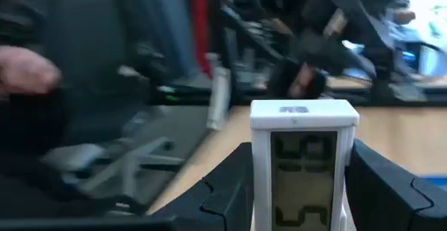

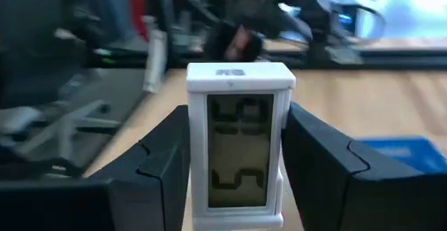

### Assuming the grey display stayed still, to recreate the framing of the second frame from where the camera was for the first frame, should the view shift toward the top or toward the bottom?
toward the bottom

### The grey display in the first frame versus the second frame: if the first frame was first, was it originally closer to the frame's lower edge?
yes

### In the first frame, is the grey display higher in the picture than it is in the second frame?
no

